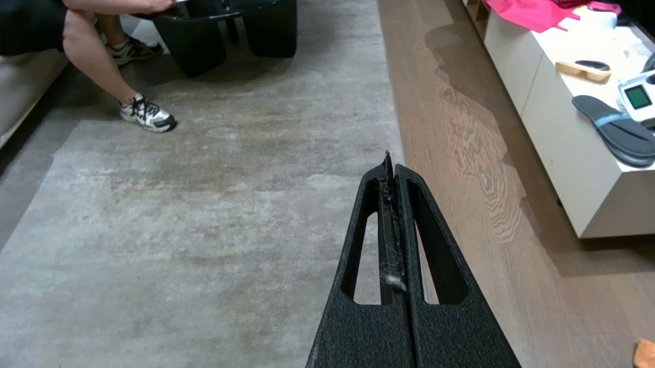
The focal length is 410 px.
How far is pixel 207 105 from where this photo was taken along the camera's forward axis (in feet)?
6.412

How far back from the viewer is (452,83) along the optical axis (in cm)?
193.4

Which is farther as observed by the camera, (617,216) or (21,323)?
(21,323)

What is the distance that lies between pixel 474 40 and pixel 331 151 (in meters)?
1.135

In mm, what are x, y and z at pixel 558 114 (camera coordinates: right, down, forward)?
(747, -225, 1278)

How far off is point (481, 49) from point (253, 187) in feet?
4.641

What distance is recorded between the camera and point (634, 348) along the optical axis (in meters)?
1.042

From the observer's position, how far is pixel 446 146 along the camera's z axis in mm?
1650

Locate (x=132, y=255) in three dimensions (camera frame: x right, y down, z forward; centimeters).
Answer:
(-65.4, 24.4, 141.5)

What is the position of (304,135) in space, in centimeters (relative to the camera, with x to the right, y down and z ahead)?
(-9.3, -20.2, 175.9)

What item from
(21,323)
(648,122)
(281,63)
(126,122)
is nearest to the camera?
(648,122)

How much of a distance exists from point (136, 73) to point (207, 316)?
1.485 metres

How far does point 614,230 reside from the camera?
114.8 cm

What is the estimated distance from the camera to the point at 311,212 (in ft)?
4.829

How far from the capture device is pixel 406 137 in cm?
170.4

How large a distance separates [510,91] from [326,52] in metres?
0.978

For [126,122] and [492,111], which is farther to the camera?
[126,122]

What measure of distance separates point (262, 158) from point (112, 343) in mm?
821

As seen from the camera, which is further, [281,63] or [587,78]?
[281,63]

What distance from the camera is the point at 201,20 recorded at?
5.452 ft

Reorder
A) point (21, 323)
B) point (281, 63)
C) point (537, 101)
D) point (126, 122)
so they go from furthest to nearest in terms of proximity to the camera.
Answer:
1. point (281, 63)
2. point (126, 122)
3. point (537, 101)
4. point (21, 323)

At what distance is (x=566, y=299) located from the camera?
1.158m

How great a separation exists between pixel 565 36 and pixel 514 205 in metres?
0.606
